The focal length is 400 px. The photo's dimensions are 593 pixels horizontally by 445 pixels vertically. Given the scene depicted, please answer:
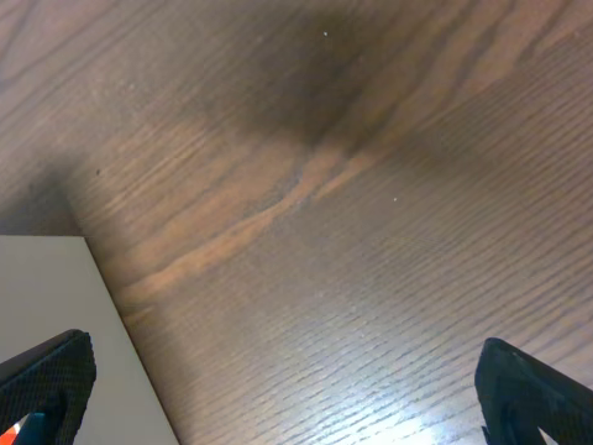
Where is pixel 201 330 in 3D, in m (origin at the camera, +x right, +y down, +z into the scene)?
(-0.065, 0.074, 0.273)

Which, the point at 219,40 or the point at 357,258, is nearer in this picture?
the point at 357,258

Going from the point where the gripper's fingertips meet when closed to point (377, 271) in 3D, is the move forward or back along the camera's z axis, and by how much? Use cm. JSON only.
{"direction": "forward", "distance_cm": 15.3}

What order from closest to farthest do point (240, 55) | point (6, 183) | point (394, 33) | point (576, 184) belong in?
point (576, 184), point (394, 33), point (240, 55), point (6, 183)

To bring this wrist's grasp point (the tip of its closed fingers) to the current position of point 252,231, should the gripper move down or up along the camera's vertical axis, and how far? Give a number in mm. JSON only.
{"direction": "up", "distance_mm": 28}

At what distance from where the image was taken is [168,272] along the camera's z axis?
282 mm

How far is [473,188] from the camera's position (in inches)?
9.37

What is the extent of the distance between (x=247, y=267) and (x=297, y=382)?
0.263 ft

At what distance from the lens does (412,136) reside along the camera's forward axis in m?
0.248

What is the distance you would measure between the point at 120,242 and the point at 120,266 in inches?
0.68

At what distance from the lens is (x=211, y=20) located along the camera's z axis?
0.284 metres

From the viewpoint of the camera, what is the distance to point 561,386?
70 millimetres

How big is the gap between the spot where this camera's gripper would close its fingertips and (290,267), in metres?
0.166

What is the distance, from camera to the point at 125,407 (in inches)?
9.51

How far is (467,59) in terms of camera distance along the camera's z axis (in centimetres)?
24.3

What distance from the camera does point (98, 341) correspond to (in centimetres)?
25.2

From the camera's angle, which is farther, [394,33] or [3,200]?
[3,200]

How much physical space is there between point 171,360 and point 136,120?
0.580ft

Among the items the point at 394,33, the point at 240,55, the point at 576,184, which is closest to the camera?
the point at 576,184

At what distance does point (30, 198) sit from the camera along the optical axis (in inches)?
12.37

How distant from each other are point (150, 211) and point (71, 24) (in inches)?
6.81

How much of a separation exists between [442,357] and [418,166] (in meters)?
0.114

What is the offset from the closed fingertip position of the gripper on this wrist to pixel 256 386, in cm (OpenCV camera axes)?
(-2.2, 7.3, 16.8)

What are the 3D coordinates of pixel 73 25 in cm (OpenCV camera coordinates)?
(-18.0, -15.9, 31.3)

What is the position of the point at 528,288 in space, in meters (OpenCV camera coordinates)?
(0.129, 0.037, 0.229)

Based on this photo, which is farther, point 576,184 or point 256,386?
point 256,386

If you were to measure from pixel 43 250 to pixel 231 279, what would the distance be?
125 millimetres
